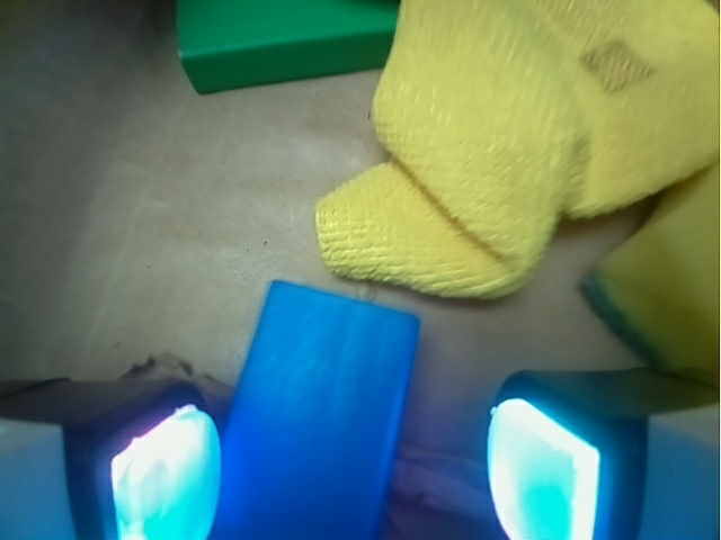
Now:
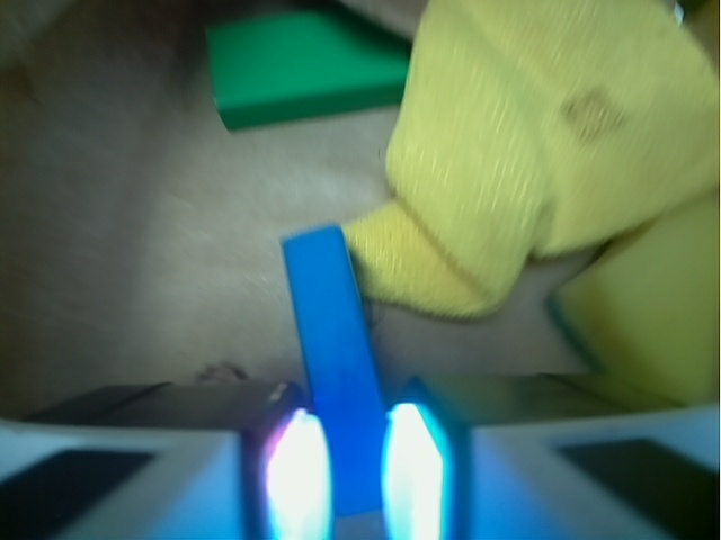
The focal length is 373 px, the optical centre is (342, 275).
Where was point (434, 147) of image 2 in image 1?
[433, 83]
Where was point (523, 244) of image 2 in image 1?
[554, 191]
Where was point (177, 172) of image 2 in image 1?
[135, 136]
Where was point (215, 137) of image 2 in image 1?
[183, 101]
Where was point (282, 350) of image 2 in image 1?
[243, 341]
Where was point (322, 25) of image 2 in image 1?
out of view
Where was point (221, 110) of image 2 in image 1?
[184, 60]
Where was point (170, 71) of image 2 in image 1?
[138, 31]
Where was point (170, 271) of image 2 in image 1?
[115, 246]
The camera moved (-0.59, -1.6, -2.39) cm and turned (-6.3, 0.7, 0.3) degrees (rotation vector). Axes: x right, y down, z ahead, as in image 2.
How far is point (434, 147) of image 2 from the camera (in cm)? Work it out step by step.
In image 1: (433, 83)
Lens distortion: small
Corrected for the turn = (433, 83) rotated by (6.3, -0.7, -0.3) degrees = (433, 28)
Parallax in y = 28 - 147 = -119 px
Pixels from centre = 28 - 275 = -247 px
Depth = (focal length * move down - pixels from centre * move ahead) / parallax = (373 * (-1.6) - (-247) * (-2.39)) / (-119) = (-596.8 - 590.33) / (-119) = -1187.13 / (-119) = 10.0 cm
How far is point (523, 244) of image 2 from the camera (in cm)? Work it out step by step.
In image 1: (554, 191)
Lens distortion: small
Corrected for the turn = (554, 191) rotated by (6.3, -0.7, -0.3) degrees = (554, 146)
Parallax in y = 146 - 244 = -98 px
Pixels from centre = 146 - 275 = -129 px
Depth = (focal length * move down - pixels from centre * move ahead) / parallax = (373 * (-1.6) - (-129) * (-2.39)) / (-98) = (-596.8 - 308.31) / (-98) = -905.11 / (-98) = 9.2 cm
